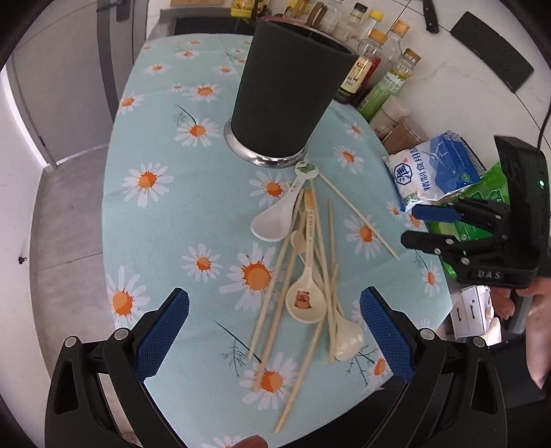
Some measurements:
**From where the camera stands, is the spot at (300, 394) or the spot at (437, 140) closer?**
spot at (300, 394)

**Compare the spot at (245, 348) with the spot at (134, 165): which one is closer to the camera?**
spot at (245, 348)

**Checking: how far is the spot at (205, 211) from my camera right now (m)? Just the number.**
0.213

**Camera-wise, the spot at (181, 209) or the spot at (184, 314), which is closer?**
spot at (184, 314)

**What's the spatial distance between the spot at (205, 211) and the spot at (300, 394) (m)? Just the number.**
0.213

